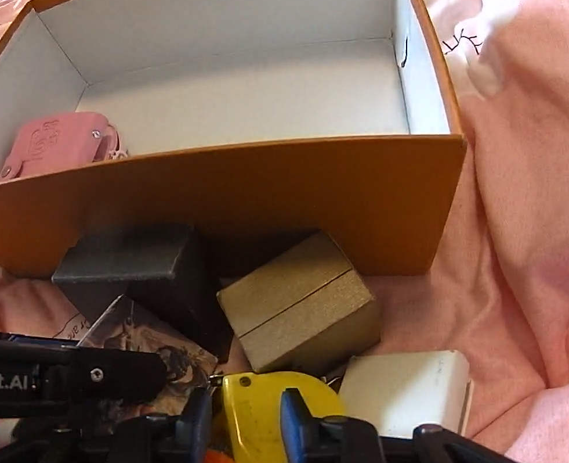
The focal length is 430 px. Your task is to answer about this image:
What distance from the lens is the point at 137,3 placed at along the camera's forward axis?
0.312m

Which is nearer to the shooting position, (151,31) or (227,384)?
(227,384)

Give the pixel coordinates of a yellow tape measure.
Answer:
(271, 427)

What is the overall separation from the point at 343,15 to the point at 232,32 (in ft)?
0.306

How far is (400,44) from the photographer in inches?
11.55

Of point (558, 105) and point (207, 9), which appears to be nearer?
point (558, 105)

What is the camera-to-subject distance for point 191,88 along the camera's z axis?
0.351 m

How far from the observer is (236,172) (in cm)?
17.0

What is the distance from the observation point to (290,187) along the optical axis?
178 mm

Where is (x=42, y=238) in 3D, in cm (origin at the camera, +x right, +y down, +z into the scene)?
(-13.9, 0.0, 22.3)

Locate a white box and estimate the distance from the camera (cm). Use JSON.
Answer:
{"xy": [405, 392], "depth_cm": 17.6}

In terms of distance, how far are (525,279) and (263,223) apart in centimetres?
13.2

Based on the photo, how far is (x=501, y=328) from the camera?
0.203 meters

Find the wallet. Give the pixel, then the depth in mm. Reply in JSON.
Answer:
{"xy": [57, 142], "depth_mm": 268}

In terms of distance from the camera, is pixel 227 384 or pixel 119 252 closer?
pixel 227 384

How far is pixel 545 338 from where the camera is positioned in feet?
0.618

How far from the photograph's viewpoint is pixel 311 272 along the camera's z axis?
190 millimetres

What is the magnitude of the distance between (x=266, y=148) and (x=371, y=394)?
0.380ft

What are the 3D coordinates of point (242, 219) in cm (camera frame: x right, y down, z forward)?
(-1.9, -0.5, 20.1)

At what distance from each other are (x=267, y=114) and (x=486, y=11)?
210 mm
